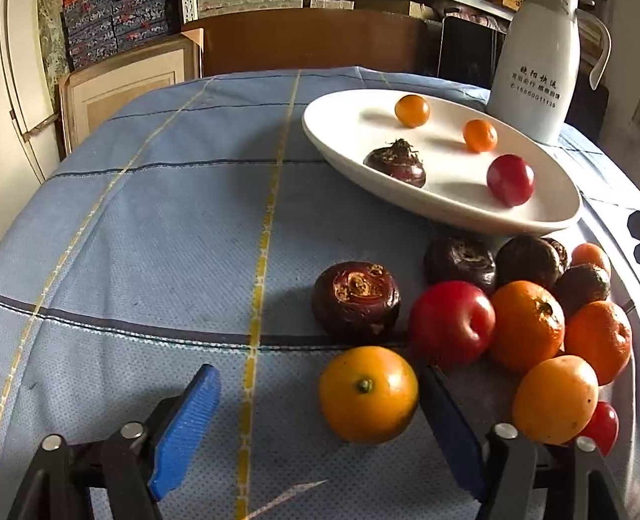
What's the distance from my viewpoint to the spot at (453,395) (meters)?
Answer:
0.081 meters.
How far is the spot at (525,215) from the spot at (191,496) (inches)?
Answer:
11.0 inches.
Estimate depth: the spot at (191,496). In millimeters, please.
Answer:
85 millimeters.
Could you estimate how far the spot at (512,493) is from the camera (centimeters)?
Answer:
4.2 centimeters.
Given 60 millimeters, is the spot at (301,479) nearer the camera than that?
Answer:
Nope.
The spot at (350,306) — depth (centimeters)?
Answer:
12.9 centimeters.
